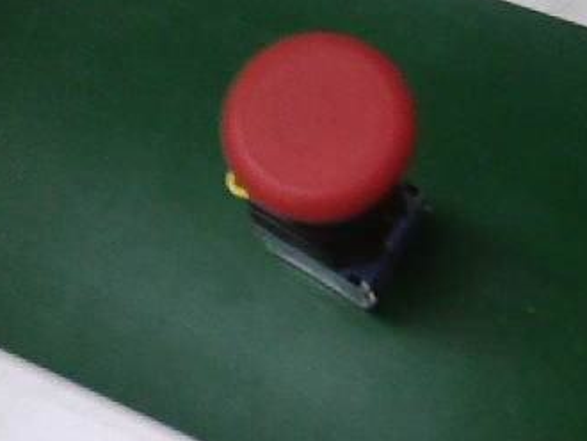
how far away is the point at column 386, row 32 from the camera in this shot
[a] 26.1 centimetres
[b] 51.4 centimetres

a

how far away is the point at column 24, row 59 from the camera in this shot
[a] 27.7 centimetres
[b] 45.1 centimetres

a

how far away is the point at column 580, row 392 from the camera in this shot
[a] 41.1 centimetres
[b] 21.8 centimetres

b

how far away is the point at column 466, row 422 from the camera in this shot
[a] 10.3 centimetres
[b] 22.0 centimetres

b

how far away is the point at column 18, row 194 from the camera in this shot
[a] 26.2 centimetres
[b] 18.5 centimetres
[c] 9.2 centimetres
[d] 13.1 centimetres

a

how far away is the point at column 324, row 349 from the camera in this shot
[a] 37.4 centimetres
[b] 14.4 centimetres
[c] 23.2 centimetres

c

